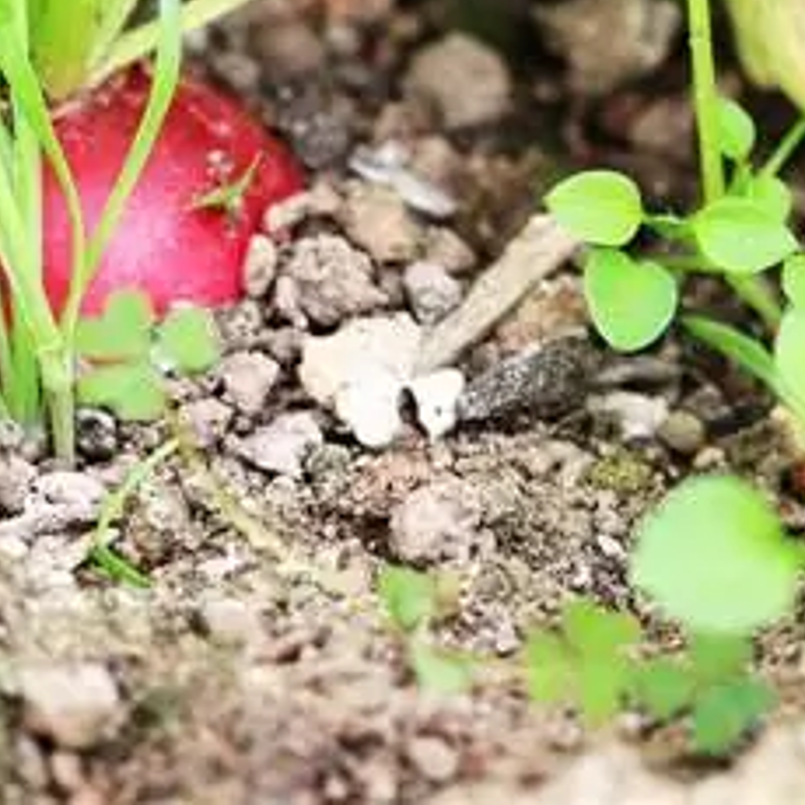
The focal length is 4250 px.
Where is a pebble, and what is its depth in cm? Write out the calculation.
Pixel: (610, 33)
Opposite edges: (547, 47), (677, 19)
Apparent size = √((677 − 547)² + (47 − 19)²) = 133 px
True size ≈ 1.0 cm
Depth = focal length × true size / apparent size = 4250 × 1.0 / 133 = 32.0 cm
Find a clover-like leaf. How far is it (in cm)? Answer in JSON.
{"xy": [715, 558], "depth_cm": 24.7}
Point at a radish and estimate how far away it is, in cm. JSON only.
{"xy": [96, 141], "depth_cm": 29.0}
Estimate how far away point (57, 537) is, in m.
0.27
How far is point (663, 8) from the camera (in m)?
0.33
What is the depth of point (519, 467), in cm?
28.3
